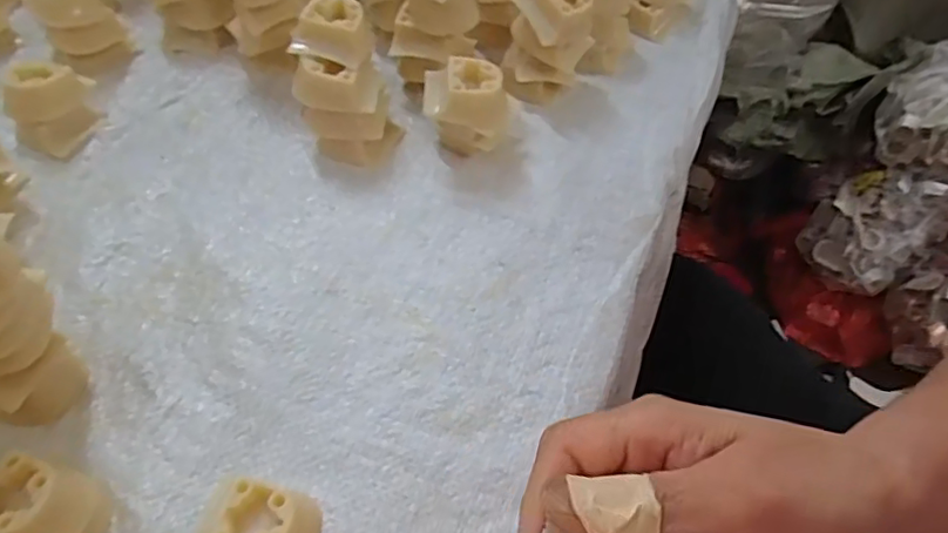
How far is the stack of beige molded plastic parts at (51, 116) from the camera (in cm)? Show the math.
Endpoints: (51, 62), (51, 158)
Real span ≈ 5.4 cm
Span in pixels = 158 - 62 = 96 px
Focal length ≈ 670 px
Depth = focal length · real span / span in pixels = 670 · 5.4 / 96 = 37.7 cm
